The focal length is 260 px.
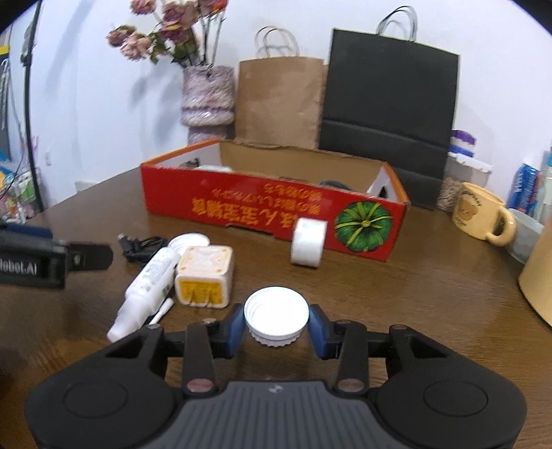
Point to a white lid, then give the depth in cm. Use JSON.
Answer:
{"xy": [275, 316], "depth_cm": 12.8}

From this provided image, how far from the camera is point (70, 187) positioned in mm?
1026

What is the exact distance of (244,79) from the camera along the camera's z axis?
0.510 meters

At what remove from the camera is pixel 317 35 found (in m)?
0.436

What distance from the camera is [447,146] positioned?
375 mm

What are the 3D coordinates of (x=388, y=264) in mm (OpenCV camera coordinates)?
(123, 17, 266)

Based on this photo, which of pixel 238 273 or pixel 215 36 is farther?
pixel 215 36

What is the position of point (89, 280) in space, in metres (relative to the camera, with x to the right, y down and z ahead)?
(-0.186, 0.031, 0.202)

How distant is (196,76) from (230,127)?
0.163 metres

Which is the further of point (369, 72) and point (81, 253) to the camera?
point (369, 72)

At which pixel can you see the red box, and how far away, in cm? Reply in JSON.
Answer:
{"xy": [242, 207], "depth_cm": 28.5}

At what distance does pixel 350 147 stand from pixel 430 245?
24.6cm

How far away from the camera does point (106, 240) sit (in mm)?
267

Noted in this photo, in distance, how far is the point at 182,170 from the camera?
27.9 centimetres

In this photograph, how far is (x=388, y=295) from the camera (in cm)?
22.3

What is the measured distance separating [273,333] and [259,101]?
1.790 feet

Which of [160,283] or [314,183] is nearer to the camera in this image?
[160,283]

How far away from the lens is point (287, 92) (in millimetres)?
480

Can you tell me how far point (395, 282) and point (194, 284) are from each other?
191 mm
